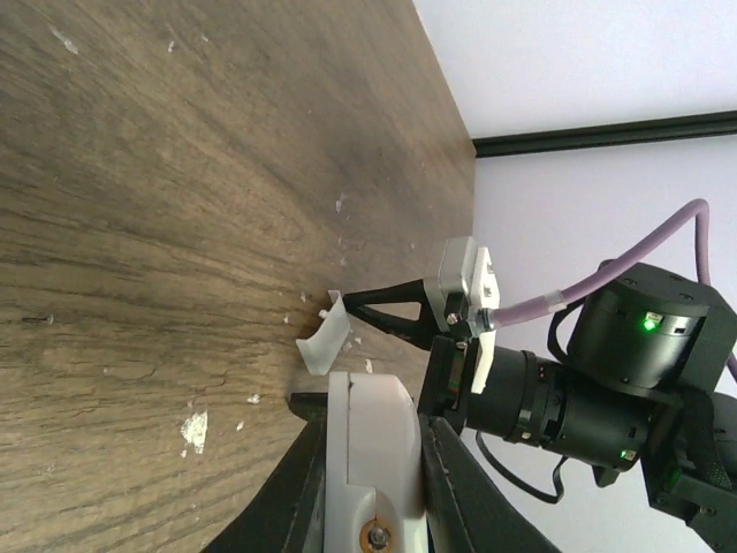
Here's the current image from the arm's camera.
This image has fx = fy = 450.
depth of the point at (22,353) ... 14 cm
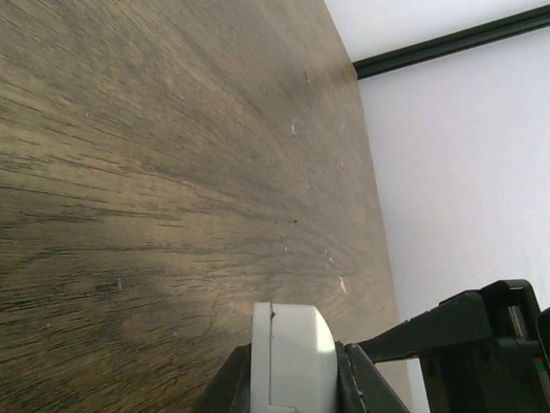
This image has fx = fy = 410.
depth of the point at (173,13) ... 17 cm
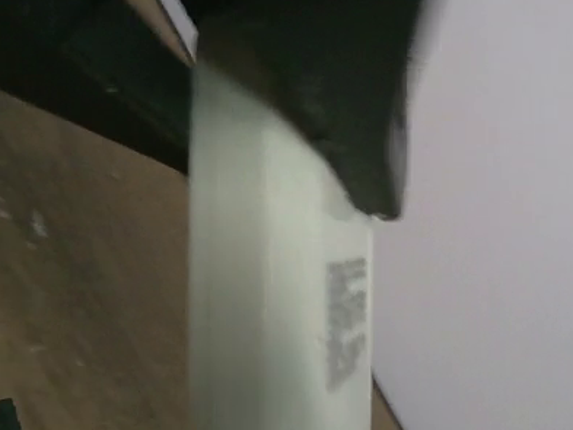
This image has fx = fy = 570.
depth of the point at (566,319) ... 48 cm
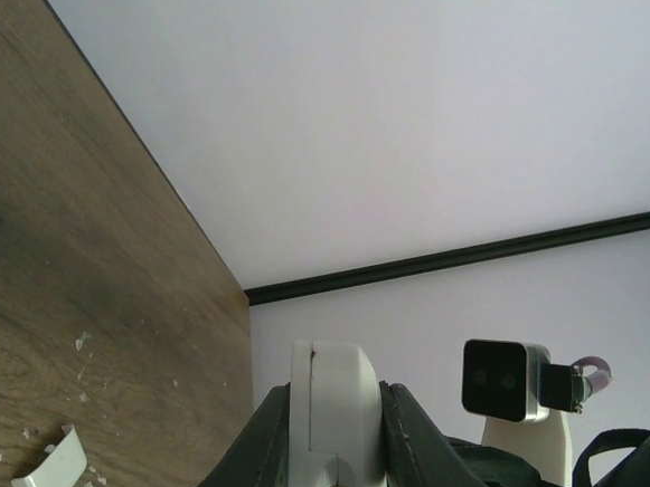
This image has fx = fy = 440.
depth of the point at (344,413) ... 8 cm
